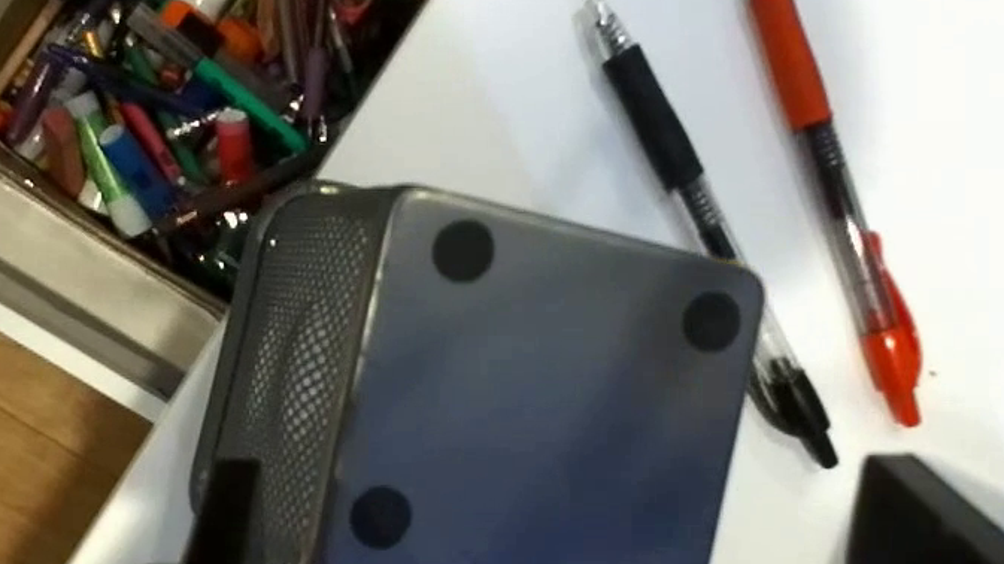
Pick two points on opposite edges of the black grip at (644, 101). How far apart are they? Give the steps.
Physical span ~ 3.9 cm
Edge pixels: (621, 54), (686, 184)
Span in pixels = sqrt((686 - 621)**2 + (184 - 54)**2) = 145 px
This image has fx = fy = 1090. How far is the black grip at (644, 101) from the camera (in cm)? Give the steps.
Distance = focal length * physical span / span in pixels = 1090 * 3.9 / 145 = 29.3 cm
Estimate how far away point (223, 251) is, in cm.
62.5
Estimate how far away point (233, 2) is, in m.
0.634
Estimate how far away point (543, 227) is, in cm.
17.9
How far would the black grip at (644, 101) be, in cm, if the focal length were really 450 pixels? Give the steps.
Distance = focal length * physical span / span in pixels = 450 * 3.9 / 145 = 12.1 cm
